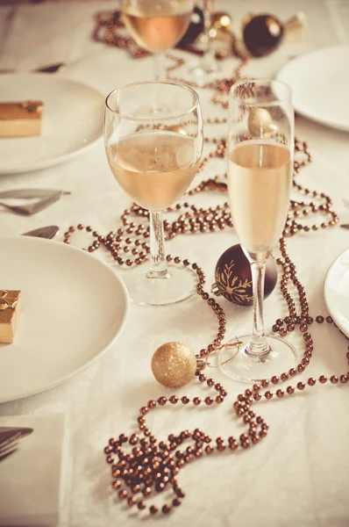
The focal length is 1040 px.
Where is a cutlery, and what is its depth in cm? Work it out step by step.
Position in the image: (44, 232)
Endpoints: (22, 234), (59, 229)
Size in the image = √((59 − 22)² + (234 − 229)²) = 37 px
Physical size ≈ 3.1 cm
Depth = focal length × physical size ÷ size in the image = 1040 × 3.1 ÷ 37 = 87.1 cm
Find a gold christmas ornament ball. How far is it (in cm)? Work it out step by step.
Position in the image: (174, 364)
Endpoints: (167, 386), (179, 342)
Size in the image = √((179 − 167)² + (386 − 342)²) = 46 px
Physical size ≈ 3.0 cm
Depth = focal length × physical size ÷ size in the image = 1040 × 3.0 ÷ 46 = 67.8 cm
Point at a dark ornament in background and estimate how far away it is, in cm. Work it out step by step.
Position in the image: (240, 277)
Endpoints: (215, 272), (275, 284)
Size in the image = √((275 − 215)² + (284 − 272)²) = 61 px
Physical size ≈ 4.5 cm
Depth = focal length × physical size ÷ size in the image = 1040 × 4.5 ÷ 61 = 76.7 cm
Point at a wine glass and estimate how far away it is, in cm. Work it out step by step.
Position in the image: (260, 206)
Endpoints: (258, 380), (260, 80)
Size in the image = √((260 − 258)² + (380 − 80)²) = 300 px
Physical size ≈ 19.1 cm
Depth = focal length × physical size ÷ size in the image = 1040 × 19.1 ÷ 300 = 66.2 cm
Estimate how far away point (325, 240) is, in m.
0.864
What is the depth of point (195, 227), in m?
0.886
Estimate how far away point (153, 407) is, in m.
0.697
